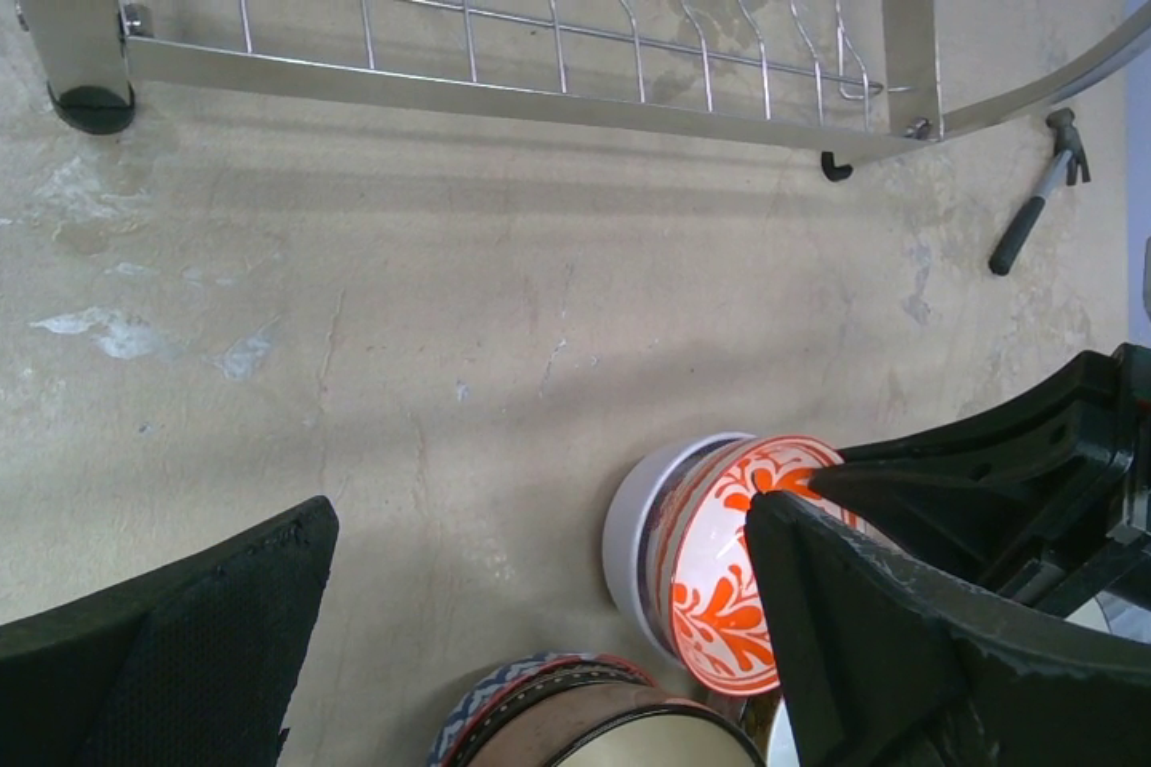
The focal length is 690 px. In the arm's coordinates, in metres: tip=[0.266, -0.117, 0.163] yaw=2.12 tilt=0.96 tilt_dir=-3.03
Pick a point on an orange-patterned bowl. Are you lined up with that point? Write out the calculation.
Orange-patterned bowl: at (712, 603)
Going straight down, the gripper lands at: (367, 452)
Offset right in the picture ~ 0.128 m
Offset up in the picture ~ -0.064 m
Picture right, in the arm's axes = (cos(yaw), sin(yaw)) = (cos(2.12), sin(2.12)) = (-0.522, 0.853)
Picture up, in the arm's axes = (-sin(yaw), cos(yaw)) = (-0.853, -0.522)
Move = offset right * picture right + offset up * picture up = 0.128 * (-0.522, 0.853) + (-0.064) * (-0.853, -0.522) = (-0.012, 0.143) m
New position = tip + move = (0.266, -0.117) + (-0.012, 0.143) = (0.254, 0.026) m
Distance to move = sqrt((-0.012)**2 + 0.143**2) = 0.144 m
Lined up (within 0.02 m)? 0.144 >= 0.02, so no
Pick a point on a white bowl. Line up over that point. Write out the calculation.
White bowl: at (627, 512)
Going straight down, the gripper lands at: (367, 452)
Offset right in the picture ~ 0.105 m
Offset up in the picture ~ -0.028 m
Picture right, in the arm's axes = (cos(yaw), sin(yaw)) = (cos(2.12), sin(2.12)) = (-0.522, 0.853)
Picture up, in the arm's axes = (-sin(yaw), cos(yaw)) = (-0.853, -0.522)
Move = offset right * picture right + offset up * picture up = 0.105 * (-0.522, 0.853) + (-0.028) * (-0.853, -0.522) = (-0.031, 0.104) m
New position = tip + move = (0.266, -0.117) + (-0.031, 0.104) = (0.235, -0.013) m
Distance to move = sqrt((-0.031)**2 + 0.104**2) = 0.109 m
Already lined up (within 0.02 m)? 0.109 >= 0.02, so no
